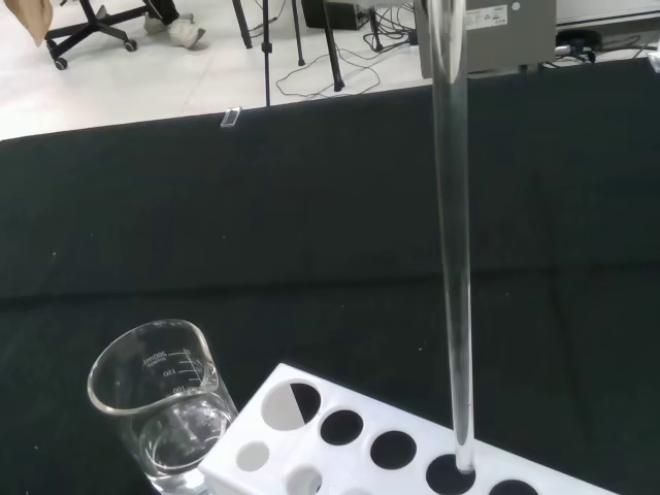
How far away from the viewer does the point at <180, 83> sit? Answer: 116.6 in
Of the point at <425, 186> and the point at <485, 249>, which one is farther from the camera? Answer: the point at <425, 186>
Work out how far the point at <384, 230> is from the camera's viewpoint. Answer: 22.5 in
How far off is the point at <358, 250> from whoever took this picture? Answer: 21.9 in
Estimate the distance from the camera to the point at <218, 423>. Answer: 14.6 in
